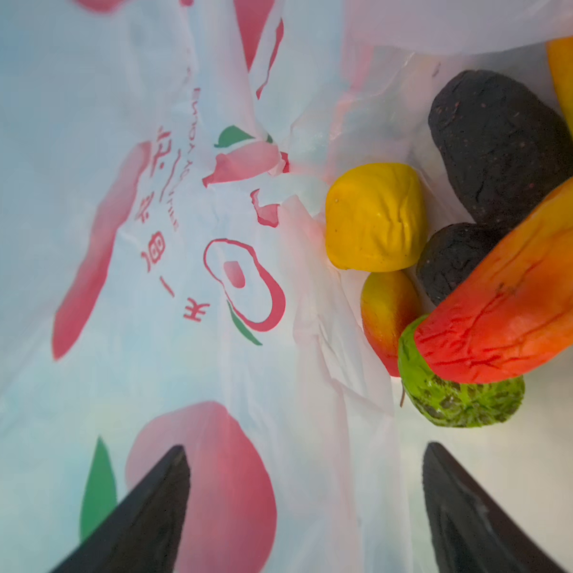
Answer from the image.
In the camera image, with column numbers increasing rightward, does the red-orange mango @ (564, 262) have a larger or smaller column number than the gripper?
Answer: larger
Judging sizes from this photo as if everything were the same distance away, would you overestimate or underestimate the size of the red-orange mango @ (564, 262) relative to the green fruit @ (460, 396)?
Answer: overestimate
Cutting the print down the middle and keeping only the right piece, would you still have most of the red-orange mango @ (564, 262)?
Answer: yes
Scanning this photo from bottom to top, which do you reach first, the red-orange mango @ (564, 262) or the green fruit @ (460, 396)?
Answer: the green fruit
